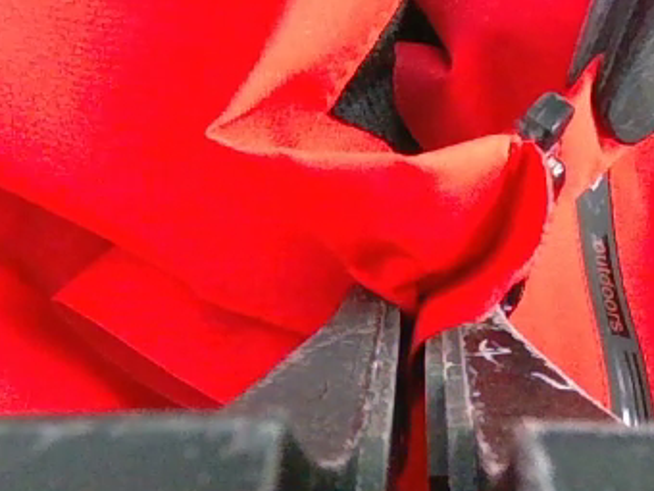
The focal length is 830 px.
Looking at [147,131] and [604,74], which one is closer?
[604,74]

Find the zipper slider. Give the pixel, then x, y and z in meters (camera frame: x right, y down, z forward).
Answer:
(549, 120), at (0.033, -0.018, 0.118)

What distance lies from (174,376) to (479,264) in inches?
2.78

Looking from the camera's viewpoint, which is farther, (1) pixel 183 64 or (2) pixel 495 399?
(1) pixel 183 64

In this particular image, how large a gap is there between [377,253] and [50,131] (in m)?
0.07

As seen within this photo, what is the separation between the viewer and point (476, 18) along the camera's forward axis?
17.7cm

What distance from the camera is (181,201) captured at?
146 mm

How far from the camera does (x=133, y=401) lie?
164 mm

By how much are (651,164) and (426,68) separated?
0.10 metres

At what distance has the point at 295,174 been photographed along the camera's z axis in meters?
0.11

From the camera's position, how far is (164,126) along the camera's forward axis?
15.0cm

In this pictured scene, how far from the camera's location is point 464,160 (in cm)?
10.3

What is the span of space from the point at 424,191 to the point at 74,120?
7.4 centimetres

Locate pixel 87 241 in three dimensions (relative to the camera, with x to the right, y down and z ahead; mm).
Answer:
(-45, -1, 165)

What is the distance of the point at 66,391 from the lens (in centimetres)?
16.0

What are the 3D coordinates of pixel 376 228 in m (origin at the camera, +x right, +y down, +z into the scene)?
(0.007, -0.002, 0.109)

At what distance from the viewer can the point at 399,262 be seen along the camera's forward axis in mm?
111

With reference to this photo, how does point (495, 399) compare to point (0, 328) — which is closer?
point (495, 399)
